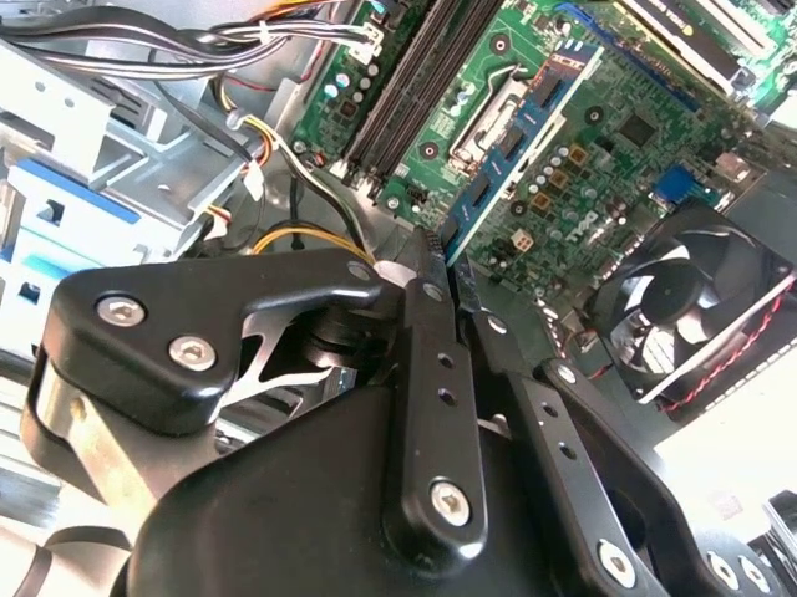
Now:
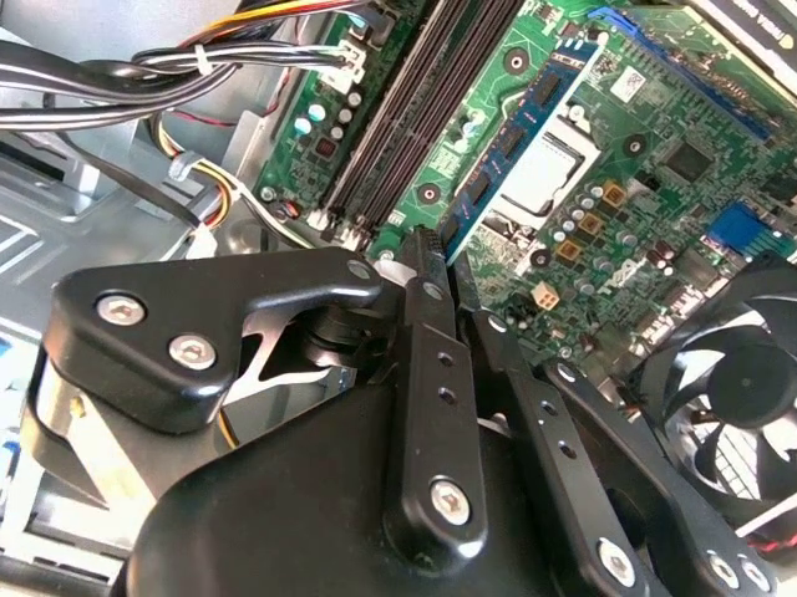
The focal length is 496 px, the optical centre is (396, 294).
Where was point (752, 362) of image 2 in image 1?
[673, 277]
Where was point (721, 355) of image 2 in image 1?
[653, 276]
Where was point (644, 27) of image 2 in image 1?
[596, 19]
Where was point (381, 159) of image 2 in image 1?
[391, 121]
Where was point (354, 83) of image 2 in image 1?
[373, 57]
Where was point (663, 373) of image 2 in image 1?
[612, 297]
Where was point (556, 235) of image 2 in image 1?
[530, 188]
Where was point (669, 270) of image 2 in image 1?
[623, 220]
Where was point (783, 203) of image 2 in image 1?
[712, 165]
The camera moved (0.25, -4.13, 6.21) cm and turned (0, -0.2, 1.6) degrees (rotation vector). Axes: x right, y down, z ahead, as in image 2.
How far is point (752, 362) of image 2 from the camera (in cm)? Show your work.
In image 1: (673, 277)
Lens distortion: small
Corrected for the turn = (673, 277) rotated by (0, 0.2, -1.6) degrees = (675, 269)
Disparity in y = 269 - 362 = -93 px
Pixels from centre = 269 - 294 = -25 px
Depth = (focal length · move down - pixels from centre · move ahead) / disparity = (496 · (-4.13) - (-25) · 6.21) / (-93) = (-2048.48 - (-155.25)) / (-93) = -1893.23 / (-93) = 20.4 cm
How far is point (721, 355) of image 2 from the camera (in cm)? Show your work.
In image 1: (653, 276)
Lens distortion: small
Corrected for the turn = (653, 276) rotated by (0, 0.2, -1.6) degrees = (655, 269)
Disparity in y = 269 - 355 = -86 px
Pixels from centre = 269 - 294 = -25 px
Depth = (focal length · move down - pixels from centre · move ahead) / disparity = (496 · (-4.13) - (-25) · 6.21) / (-86) = (-2048.48 - (-155.25)) / (-86) = -1893.23 / (-86) = 22.0 cm
